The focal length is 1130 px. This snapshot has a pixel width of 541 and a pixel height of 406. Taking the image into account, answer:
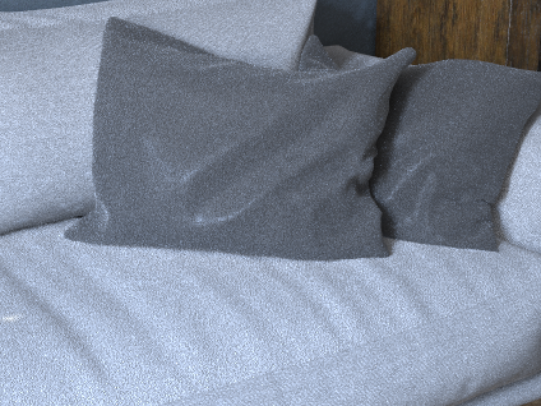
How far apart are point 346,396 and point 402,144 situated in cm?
48

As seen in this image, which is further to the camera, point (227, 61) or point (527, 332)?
point (227, 61)

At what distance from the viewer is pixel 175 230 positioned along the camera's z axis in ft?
5.66

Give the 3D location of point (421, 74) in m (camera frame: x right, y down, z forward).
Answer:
(0.25, -0.21, 1.91)

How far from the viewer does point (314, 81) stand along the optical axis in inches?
69.3

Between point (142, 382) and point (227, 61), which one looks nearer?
point (142, 382)

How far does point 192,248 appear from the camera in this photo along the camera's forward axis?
5.74ft

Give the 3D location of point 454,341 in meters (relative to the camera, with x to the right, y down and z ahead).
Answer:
(0.26, 0.20, 1.66)

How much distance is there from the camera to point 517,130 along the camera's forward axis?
1877 mm

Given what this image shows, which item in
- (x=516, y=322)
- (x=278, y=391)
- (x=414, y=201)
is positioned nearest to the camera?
(x=278, y=391)

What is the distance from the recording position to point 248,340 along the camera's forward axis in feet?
5.09

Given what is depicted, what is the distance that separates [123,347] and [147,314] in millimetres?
94

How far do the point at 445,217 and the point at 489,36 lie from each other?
0.64 m

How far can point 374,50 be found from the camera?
2.66 m

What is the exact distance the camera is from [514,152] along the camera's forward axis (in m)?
1.91

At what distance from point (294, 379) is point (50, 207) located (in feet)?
1.83

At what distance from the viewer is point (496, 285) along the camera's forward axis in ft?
5.75

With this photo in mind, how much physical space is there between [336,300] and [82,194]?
48cm

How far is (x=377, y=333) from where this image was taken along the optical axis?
1628 millimetres

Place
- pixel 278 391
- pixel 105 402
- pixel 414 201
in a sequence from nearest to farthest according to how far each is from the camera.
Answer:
pixel 105 402 < pixel 278 391 < pixel 414 201

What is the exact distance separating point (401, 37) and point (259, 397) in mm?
1261

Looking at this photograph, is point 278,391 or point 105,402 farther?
point 278,391

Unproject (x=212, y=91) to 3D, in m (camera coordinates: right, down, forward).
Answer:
(-0.09, -0.17, 1.75)
